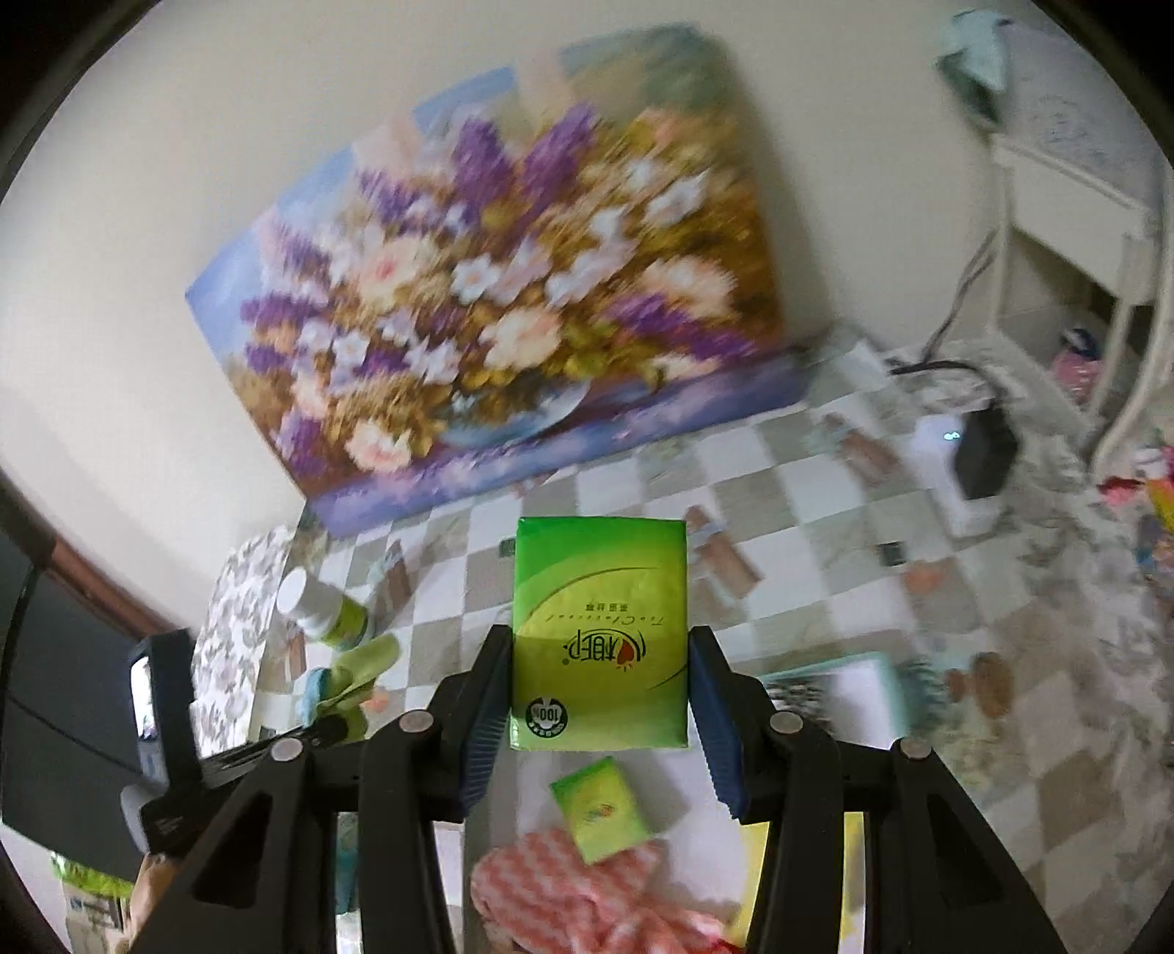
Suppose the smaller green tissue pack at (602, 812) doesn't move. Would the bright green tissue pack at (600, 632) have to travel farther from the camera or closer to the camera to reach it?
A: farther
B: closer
A
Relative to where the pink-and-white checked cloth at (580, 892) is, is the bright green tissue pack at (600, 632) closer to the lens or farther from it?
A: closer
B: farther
A
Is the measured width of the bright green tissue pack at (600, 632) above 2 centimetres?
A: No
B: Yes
B
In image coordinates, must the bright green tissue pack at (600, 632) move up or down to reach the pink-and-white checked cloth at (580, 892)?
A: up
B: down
B
